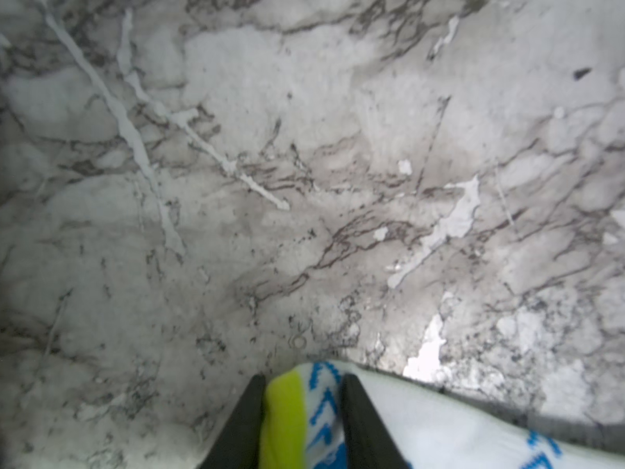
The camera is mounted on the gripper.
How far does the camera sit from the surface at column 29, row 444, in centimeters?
8.5

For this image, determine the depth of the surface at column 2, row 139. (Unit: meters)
0.076

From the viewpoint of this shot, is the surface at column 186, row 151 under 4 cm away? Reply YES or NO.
NO

